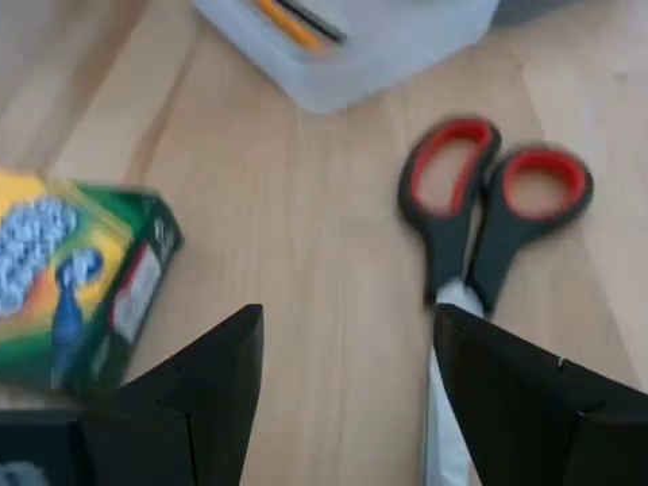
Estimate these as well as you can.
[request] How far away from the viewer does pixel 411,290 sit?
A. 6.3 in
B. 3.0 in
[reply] A.
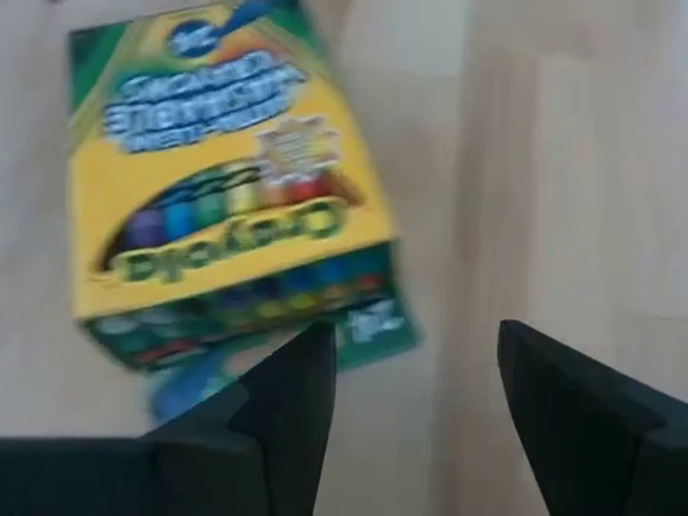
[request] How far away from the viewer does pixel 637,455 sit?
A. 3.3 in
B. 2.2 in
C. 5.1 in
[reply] B.
